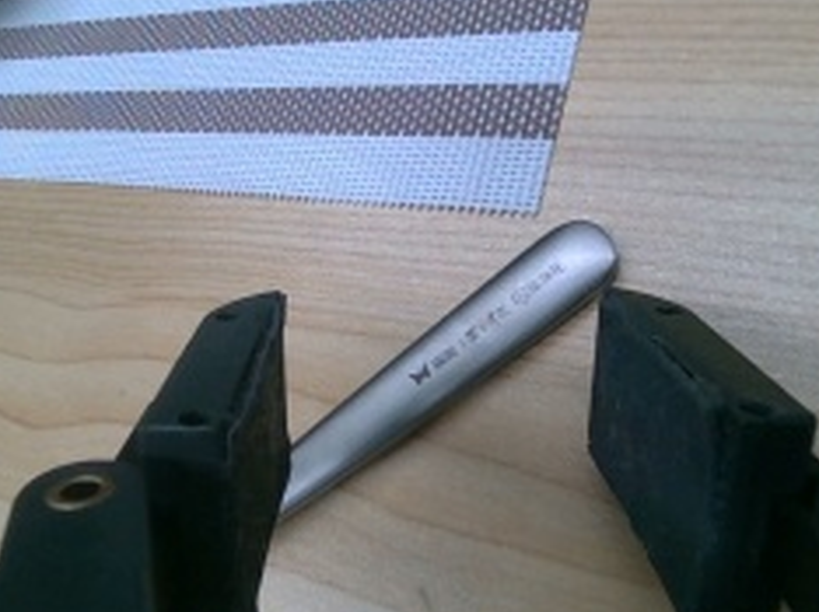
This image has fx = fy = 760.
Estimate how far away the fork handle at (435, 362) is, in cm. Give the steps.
Physical size: about 1.1 cm
Opposite edges: (418, 342), (460, 393)
Apparent size = sqrt((460 - 418)^2 + (393 - 342)^2) = 66 px
Depth = focal length * physical size / apparent size = 760 * 1.1 / 66 = 12.7 cm
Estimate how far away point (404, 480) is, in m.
0.12
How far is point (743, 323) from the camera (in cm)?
11.1
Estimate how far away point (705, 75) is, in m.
0.13
